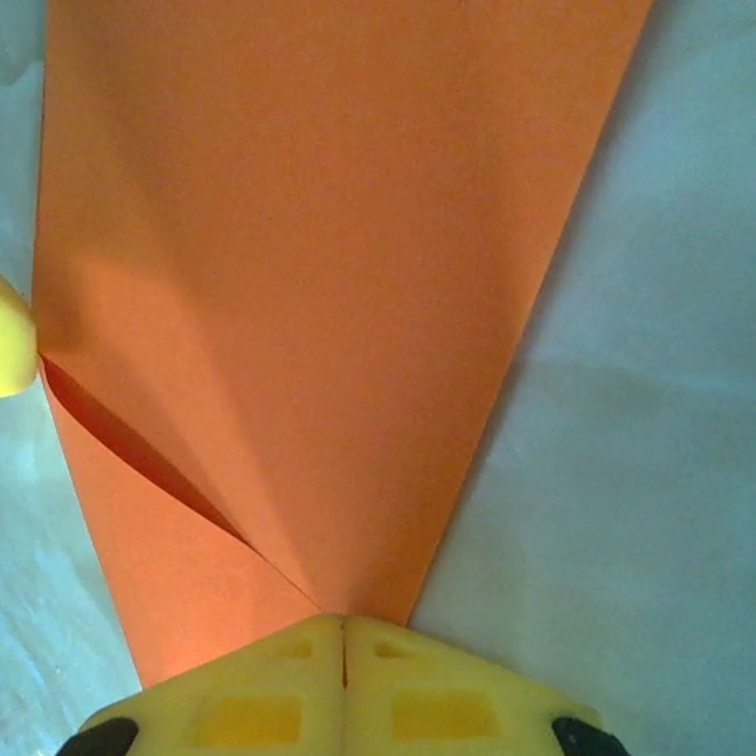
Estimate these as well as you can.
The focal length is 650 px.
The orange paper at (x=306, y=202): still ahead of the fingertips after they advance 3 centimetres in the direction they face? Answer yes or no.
no
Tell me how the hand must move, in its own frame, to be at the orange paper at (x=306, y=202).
left by 0.4 centimetres; up by 6.0 centimetres; forward by 1.5 centimetres
